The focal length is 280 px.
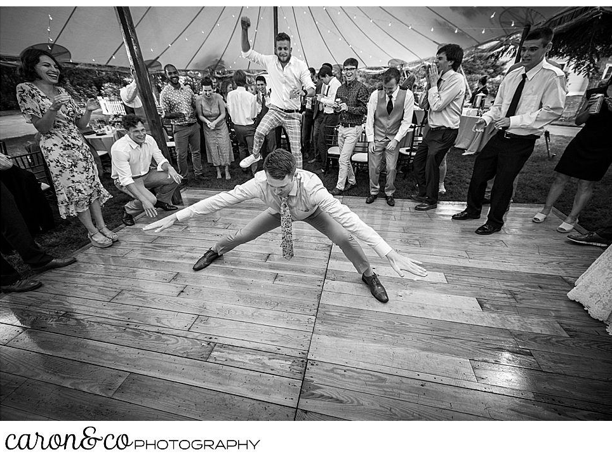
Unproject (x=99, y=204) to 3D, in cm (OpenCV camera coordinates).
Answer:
(-189, -23, 258)

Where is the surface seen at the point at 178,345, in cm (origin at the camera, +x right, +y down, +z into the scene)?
(-73, 66, 159)

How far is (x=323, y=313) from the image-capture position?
178 centimetres

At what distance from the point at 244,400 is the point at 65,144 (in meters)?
2.37

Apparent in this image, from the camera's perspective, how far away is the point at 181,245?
260 cm

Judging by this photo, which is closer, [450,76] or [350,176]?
[450,76]

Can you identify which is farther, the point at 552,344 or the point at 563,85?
the point at 563,85

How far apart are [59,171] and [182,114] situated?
1.93 meters

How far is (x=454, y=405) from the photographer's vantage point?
1.25m

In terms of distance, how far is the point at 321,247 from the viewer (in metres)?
2.52

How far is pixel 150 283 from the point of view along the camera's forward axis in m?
2.09

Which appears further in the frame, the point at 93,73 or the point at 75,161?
the point at 93,73

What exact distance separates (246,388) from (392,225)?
6.93 feet

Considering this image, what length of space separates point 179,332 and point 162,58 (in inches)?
212

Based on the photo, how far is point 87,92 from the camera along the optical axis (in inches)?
122

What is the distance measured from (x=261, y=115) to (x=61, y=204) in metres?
3.77

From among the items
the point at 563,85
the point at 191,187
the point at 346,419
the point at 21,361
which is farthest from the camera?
the point at 191,187

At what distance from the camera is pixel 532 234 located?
103 inches

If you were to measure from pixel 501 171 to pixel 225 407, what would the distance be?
9.45 feet

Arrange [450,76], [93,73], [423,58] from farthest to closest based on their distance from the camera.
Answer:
[423,58] → [93,73] → [450,76]

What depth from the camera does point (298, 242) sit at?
2.61 metres

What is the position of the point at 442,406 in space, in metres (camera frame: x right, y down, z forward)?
(0.62, 0.81, 1.25)

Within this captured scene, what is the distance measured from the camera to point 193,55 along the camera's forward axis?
19.4ft
